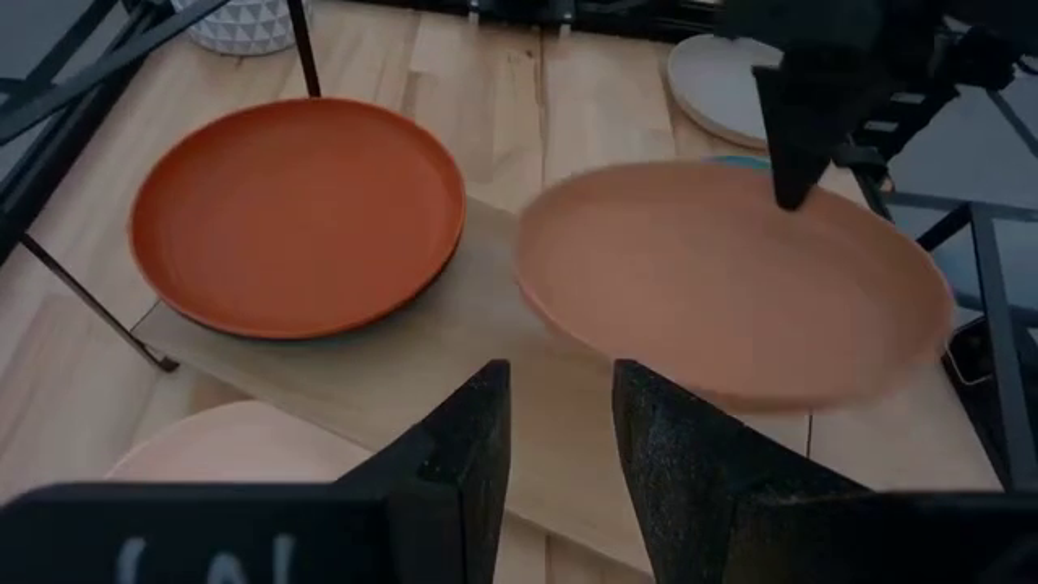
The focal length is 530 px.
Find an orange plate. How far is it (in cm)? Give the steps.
Position in the image: (297, 219)
Edges: (132, 219), (463, 219)
Span in pixels = 463 − 132 = 331 px
True span ≈ 18.6 cm
Distance from the camera = focal length × true span ÷ span in pixels = 530 × 18.6 ÷ 331 = 29.8 cm
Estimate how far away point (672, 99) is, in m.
0.581
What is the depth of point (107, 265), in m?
0.375
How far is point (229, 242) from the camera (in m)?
0.310
